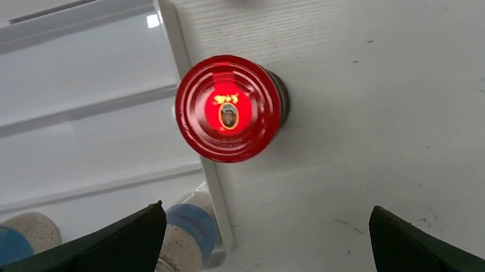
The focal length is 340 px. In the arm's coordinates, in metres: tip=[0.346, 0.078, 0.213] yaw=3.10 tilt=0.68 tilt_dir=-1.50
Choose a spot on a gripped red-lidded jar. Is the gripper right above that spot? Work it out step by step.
Gripped red-lidded jar: at (232, 103)
Where the gripper would land: (294, 147)
Offset right in the picture ~ -0.030 m
Offset up in the picture ~ 0.046 m
Picture right, in the arm's axes = (cos(yaw), sin(yaw)) = (cos(3.10), sin(3.10)) = (-0.999, 0.042)
Picture up, in the arm's axes = (-sin(yaw), cos(yaw)) = (-0.042, -0.999)
Move = offset right * picture right + offset up * picture up = -0.030 * (-0.999, 0.042) + 0.046 * (-0.042, -0.999) = (0.028, -0.047) m
New position = tip + move = (0.346, 0.078) + (0.028, -0.047) = (0.374, 0.031) m
Distance to move = sqrt(0.028**2 + (-0.047)**2) = 0.055 m
Lined up (within 0.02 m)? 0.055 >= 0.02, so no
